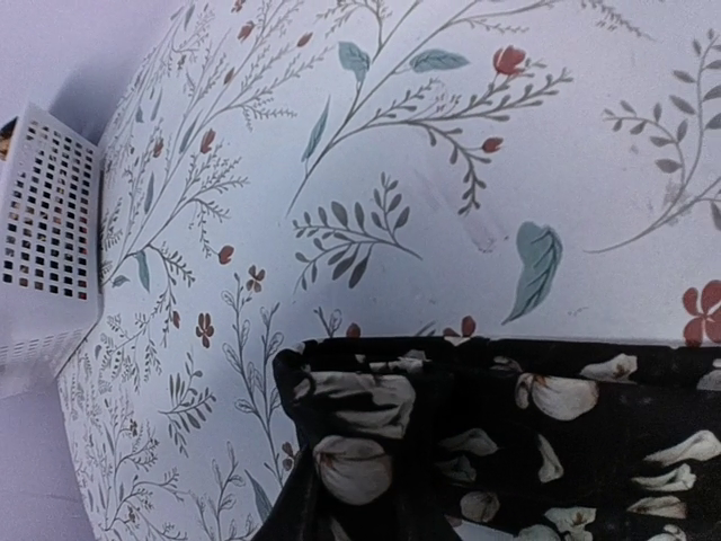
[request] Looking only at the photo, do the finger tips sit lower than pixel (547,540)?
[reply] no
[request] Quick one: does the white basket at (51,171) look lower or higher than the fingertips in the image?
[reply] higher
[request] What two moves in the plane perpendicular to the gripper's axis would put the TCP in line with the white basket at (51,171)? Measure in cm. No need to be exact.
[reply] 27 to the left, 5 up
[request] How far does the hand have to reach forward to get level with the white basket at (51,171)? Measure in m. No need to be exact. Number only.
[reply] 0.20
